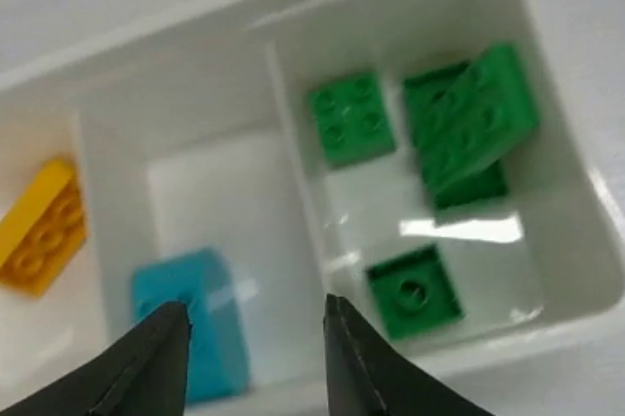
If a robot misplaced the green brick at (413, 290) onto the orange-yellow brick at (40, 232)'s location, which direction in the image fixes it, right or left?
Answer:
right
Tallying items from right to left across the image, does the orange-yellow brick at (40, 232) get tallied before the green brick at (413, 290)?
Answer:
no
